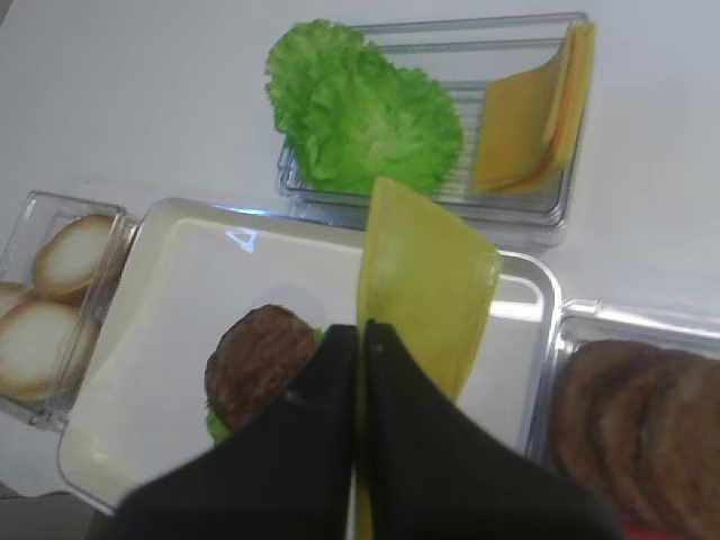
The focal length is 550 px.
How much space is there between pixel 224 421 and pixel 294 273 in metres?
0.125

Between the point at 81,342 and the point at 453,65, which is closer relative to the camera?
the point at 453,65

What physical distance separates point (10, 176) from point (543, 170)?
625 mm

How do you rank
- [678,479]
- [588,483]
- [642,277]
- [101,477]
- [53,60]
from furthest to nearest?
[53,60] > [101,477] > [642,277] > [588,483] > [678,479]

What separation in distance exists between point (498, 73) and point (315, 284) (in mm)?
211

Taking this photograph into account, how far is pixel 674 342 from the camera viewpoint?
12.02 inches

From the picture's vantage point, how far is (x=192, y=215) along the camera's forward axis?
1.656 feet

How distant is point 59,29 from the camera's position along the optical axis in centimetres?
71.3

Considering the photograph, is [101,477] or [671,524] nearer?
[671,524]

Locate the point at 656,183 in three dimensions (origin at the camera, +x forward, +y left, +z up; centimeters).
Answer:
(35.6, -18.9, 4.4)

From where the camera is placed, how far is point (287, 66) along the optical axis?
383 mm

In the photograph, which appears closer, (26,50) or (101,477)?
(101,477)

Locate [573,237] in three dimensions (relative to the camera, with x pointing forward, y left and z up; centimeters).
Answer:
(36.7, -14.0, 1.0)

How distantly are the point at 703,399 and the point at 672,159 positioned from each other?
0.165 meters

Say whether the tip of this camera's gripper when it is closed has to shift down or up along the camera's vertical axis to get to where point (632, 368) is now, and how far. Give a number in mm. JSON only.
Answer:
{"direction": "down", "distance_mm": 34}

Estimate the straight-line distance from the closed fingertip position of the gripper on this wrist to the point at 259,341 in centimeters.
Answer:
28.6

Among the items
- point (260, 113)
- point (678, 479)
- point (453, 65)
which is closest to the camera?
point (678, 479)

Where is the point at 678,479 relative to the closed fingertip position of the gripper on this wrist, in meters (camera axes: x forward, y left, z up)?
(0.133, -0.146, -0.079)

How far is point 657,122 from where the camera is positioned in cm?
36.8

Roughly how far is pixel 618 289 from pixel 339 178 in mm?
199

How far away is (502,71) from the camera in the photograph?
16.14 inches

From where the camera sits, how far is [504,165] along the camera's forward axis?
350 millimetres

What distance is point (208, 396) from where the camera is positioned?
0.394m

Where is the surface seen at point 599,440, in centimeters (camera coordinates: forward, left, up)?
(27.4, -11.7, -9.3)

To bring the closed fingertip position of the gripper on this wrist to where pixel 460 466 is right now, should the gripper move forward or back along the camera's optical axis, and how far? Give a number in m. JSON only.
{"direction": "back", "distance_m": 0.059}

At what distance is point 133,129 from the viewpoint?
58.9 cm

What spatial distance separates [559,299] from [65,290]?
1.335 feet
